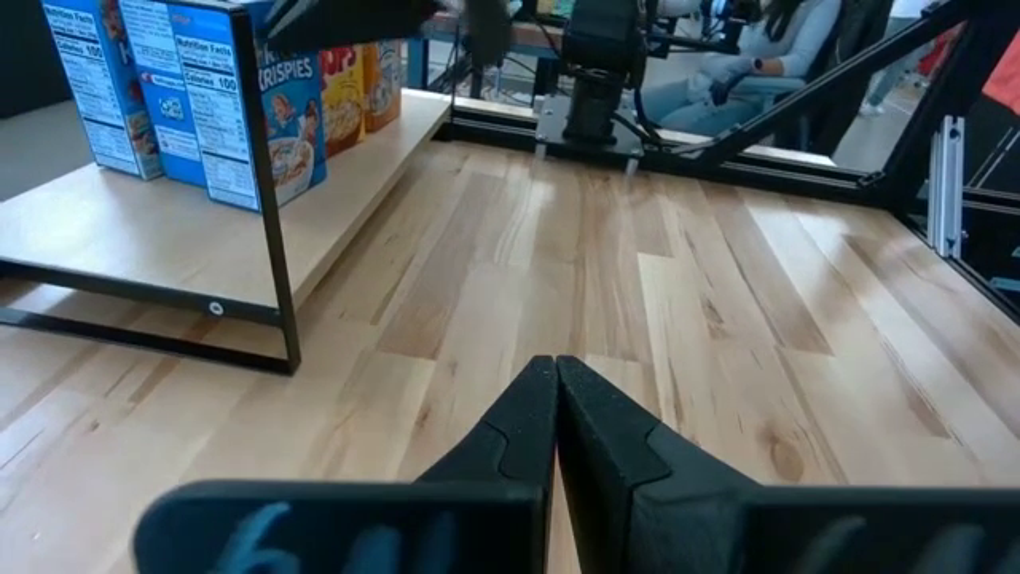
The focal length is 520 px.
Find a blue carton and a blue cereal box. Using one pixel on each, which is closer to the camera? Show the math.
Blue carton: pixel (185, 48), depth ≈ 28.3 cm
Blue cereal box: pixel (115, 114), depth ≈ 32.0 cm
Depths: 28.3 < 32.0
Closer: blue carton
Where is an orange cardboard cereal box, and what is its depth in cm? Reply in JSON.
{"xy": [341, 62], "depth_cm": 39.4}
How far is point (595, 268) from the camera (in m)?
0.411
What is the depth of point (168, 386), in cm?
26.2
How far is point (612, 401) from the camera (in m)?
0.083
